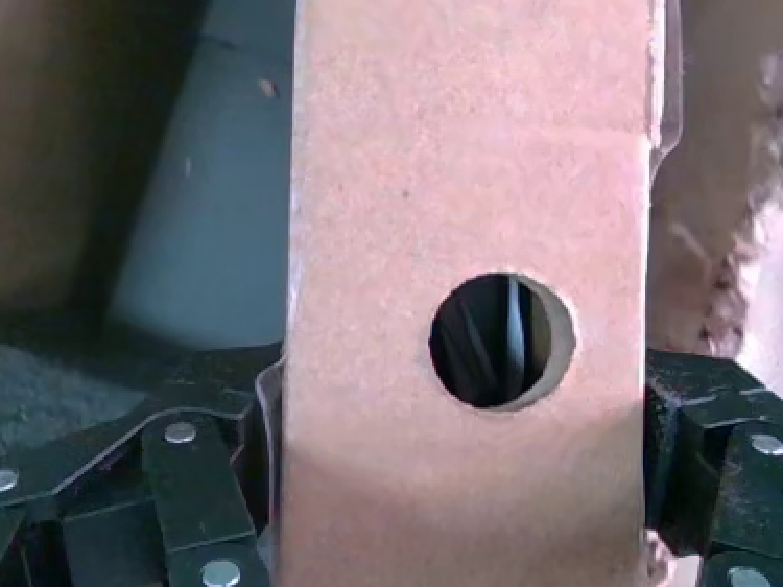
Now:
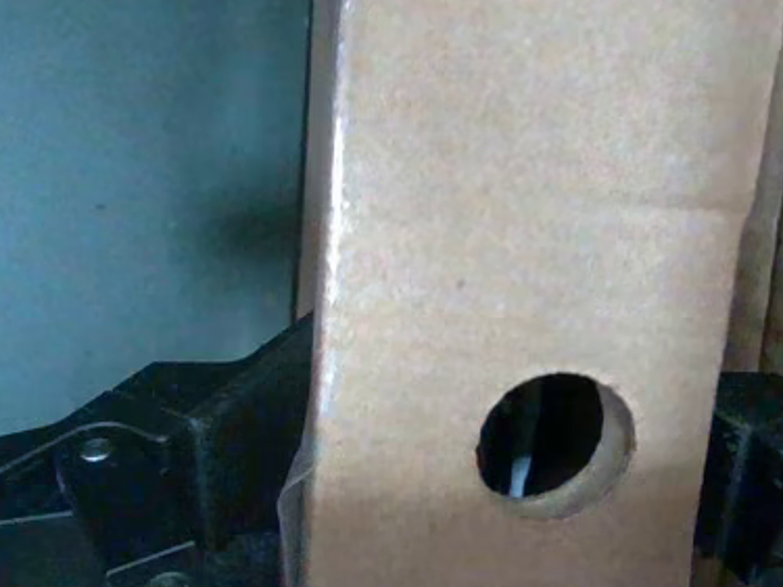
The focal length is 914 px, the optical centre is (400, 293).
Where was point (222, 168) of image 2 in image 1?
hidden
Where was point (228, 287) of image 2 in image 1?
hidden
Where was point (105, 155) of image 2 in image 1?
hidden
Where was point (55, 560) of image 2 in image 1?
on the gripper
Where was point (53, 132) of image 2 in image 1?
hidden
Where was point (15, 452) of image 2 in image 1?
on the gripper
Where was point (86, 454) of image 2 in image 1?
on the gripper
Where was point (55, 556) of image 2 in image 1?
on the gripper
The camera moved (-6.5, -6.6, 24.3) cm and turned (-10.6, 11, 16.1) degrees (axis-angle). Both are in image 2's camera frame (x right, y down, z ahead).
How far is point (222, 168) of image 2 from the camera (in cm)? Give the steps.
Match in image 1: hidden, so can't triangulate
Depth ≈ 24.8 cm
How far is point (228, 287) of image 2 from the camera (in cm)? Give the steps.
Match in image 1: hidden, so can't triangulate
Depth ≈ 25.6 cm
